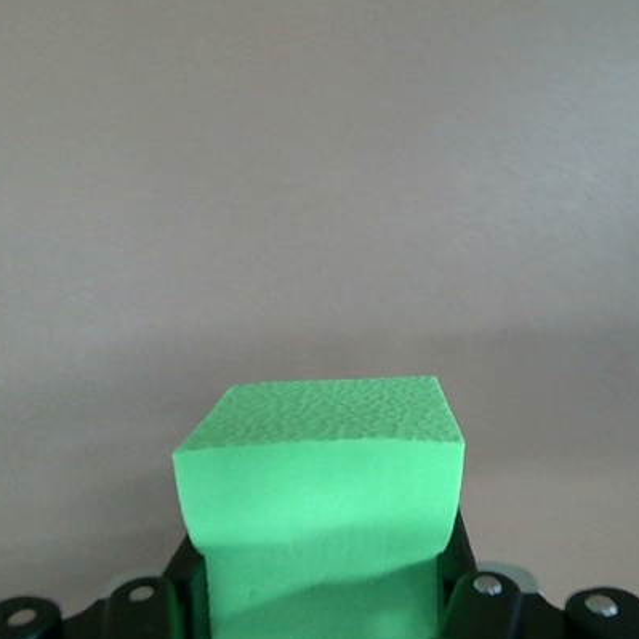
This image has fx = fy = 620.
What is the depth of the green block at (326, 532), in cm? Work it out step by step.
True span ≈ 5.4 cm
Endpoints: (189, 532), (450, 532)
Span in the image = 450 - 189 = 261 px
Depth = focal length * true span / span in the image = 620 * 5.4 / 261 = 12.8 cm
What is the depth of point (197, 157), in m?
0.279
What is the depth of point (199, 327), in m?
0.282
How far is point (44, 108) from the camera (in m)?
0.281
